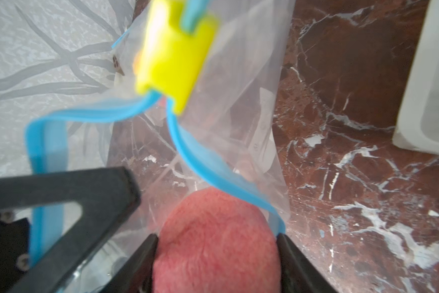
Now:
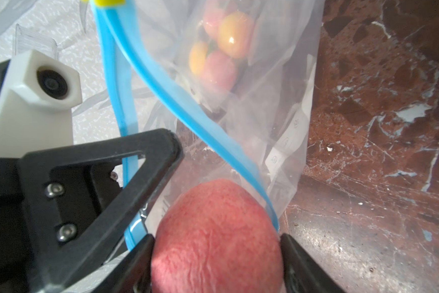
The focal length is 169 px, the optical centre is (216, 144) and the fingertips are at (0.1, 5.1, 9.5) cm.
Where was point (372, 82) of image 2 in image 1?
[290, 113]
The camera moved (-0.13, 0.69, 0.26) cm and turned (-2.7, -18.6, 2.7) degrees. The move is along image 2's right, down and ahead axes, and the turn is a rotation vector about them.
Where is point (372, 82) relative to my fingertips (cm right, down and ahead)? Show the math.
In image 1: (290, 113)
Lens distortion: small
With the camera's turn undone = (290, 113) rotated by (2.7, 18.6, -2.7) degrees = (369, 90)
Parallax in y = 90 - 82 = 8 px, too small to triangulate
Depth by eye ≈ 18.7 cm
Right of the camera ≈ 17.4 cm
Down from the camera ≈ -6.4 cm
From the fingertips = (right, down, depth) - fingertips = (17.4, -6.4, 18.7) - (0.1, 5.1, 9.5) = (17.3, -11.5, 9.2) cm
If I closed now, would that point be between the fingertips? no
